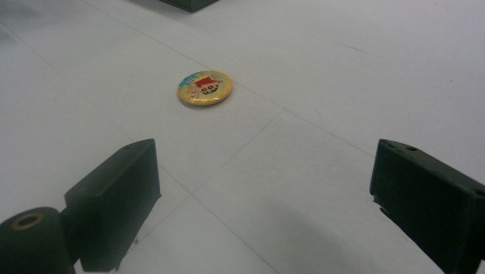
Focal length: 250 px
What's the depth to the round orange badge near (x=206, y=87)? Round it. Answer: 20 cm
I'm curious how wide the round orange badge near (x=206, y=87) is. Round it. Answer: 4 cm
